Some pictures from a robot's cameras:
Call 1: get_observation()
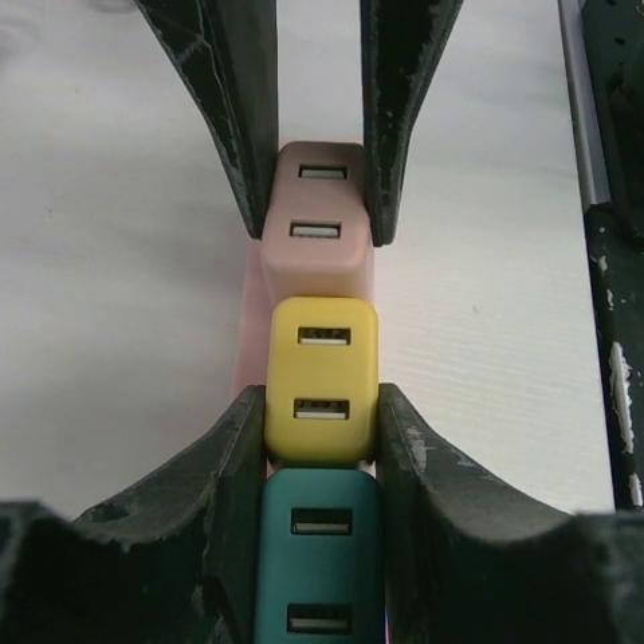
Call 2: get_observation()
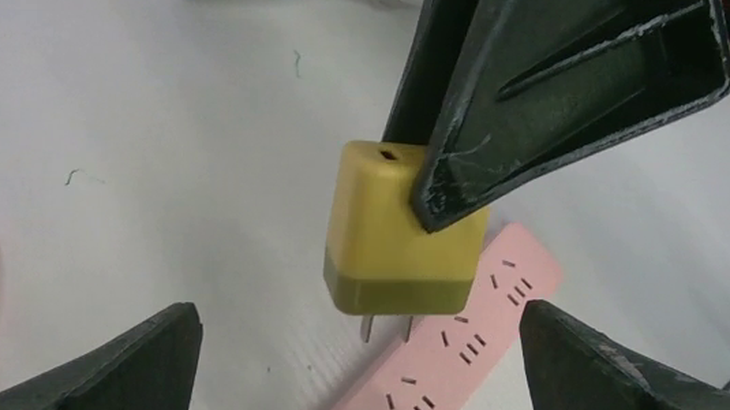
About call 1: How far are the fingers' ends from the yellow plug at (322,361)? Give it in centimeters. About 2.0 centimetres.
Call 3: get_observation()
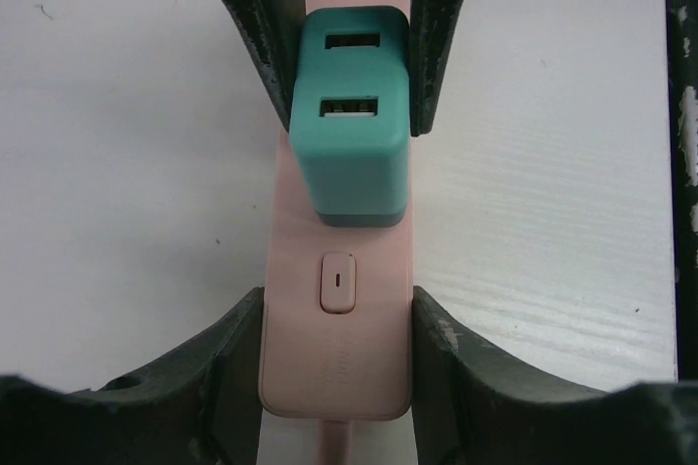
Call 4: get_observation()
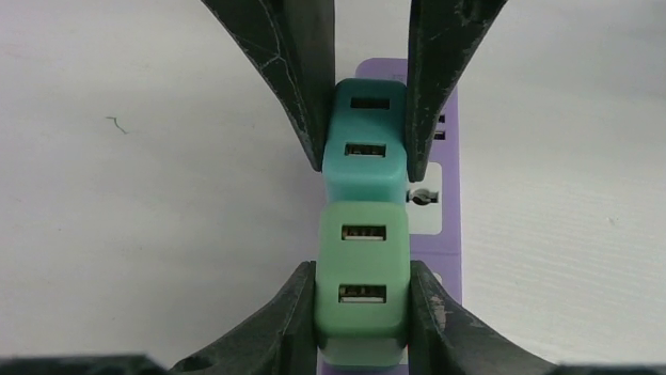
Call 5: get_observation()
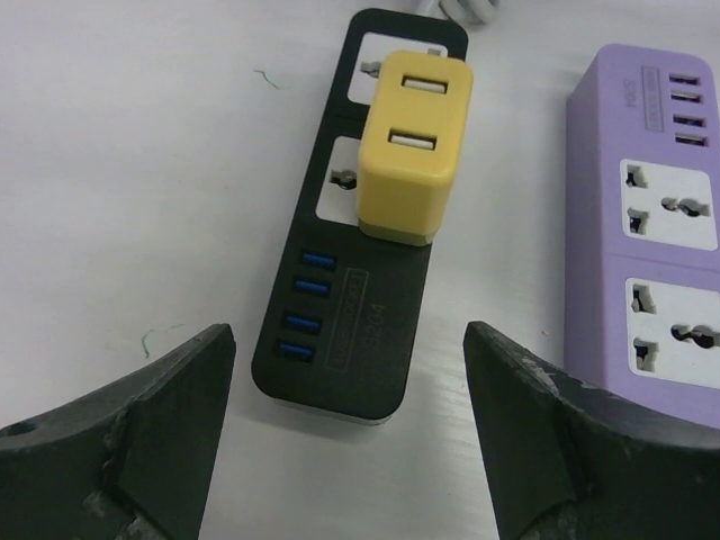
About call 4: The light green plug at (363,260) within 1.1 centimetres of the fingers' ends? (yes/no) no
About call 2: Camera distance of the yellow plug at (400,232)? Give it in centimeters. The depth is 15.6 centimetres.
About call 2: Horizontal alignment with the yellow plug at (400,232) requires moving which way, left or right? From what I can see, right.
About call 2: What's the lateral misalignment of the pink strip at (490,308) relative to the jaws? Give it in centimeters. Roughly 6.6 centimetres to the right for the pink strip at (490,308).
